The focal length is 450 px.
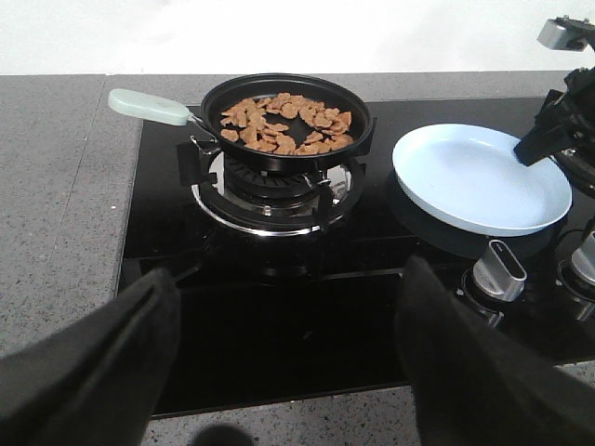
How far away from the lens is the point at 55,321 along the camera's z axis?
351mm

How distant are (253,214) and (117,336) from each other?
0.346 meters

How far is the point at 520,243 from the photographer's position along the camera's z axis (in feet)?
1.450

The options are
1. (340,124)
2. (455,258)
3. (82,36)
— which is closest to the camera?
(455,258)

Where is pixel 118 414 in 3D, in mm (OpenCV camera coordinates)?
(-33, 39, 85)

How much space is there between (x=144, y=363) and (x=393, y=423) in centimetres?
26.0

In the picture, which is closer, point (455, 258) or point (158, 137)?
point (455, 258)

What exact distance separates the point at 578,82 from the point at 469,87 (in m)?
0.278

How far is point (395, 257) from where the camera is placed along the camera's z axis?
1.374ft

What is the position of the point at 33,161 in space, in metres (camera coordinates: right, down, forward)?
(-0.287, -0.044, 0.497)

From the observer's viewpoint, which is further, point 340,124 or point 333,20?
point 333,20

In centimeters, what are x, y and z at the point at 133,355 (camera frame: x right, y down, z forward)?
(-3.2, 2.9, 8.8)

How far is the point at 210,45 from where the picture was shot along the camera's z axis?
0.661 meters

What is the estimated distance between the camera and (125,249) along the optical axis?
406 mm

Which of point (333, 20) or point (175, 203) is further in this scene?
point (333, 20)

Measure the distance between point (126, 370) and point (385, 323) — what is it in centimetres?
30.2

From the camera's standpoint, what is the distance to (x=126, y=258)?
398mm

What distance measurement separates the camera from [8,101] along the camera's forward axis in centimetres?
58.5

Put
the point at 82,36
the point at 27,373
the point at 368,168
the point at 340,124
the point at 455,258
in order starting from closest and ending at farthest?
the point at 27,373 → the point at 455,258 → the point at 340,124 → the point at 368,168 → the point at 82,36

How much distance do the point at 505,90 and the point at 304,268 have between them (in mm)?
503

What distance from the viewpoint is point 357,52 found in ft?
2.331

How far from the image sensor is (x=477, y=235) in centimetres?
44.8

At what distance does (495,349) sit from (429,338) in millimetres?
19
